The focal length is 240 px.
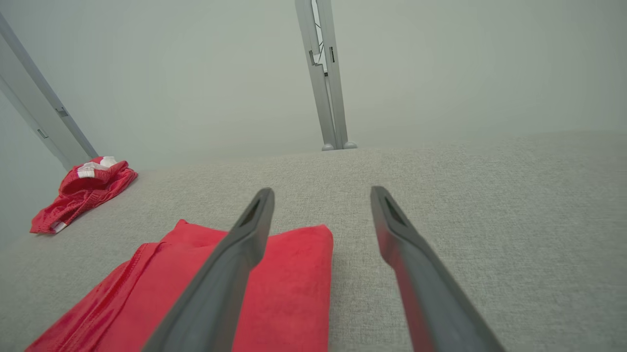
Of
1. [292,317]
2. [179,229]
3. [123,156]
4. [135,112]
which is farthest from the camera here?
[123,156]

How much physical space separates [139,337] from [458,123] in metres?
0.73

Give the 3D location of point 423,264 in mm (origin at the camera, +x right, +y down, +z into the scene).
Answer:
(32, 27, 71)

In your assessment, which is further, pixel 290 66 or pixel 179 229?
pixel 290 66

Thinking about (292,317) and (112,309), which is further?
(112,309)

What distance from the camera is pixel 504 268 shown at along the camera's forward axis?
7.44 inches

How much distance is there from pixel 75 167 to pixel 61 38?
0.66 metres

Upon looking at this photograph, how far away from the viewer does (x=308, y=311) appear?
0.16 metres

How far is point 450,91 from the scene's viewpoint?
591 mm

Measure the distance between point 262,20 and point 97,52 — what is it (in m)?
0.57

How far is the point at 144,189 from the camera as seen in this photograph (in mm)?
437

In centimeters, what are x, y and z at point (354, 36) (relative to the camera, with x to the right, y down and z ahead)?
(9.7, -33.0, 57.2)

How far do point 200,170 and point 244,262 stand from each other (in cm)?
43.7

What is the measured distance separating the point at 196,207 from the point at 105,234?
5.41 inches

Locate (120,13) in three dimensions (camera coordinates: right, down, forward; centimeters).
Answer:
(-54.2, -45.3, 64.6)

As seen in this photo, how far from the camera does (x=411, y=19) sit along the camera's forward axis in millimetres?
529

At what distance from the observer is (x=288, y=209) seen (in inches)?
11.74

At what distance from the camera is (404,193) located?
284mm

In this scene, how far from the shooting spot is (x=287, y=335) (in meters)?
0.15

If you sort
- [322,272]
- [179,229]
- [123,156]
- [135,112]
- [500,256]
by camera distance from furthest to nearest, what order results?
[123,156] → [135,112] → [179,229] → [500,256] → [322,272]

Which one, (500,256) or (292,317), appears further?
(500,256)

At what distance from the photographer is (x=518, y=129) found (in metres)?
0.60

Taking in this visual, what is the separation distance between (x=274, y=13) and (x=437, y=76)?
42.2 cm
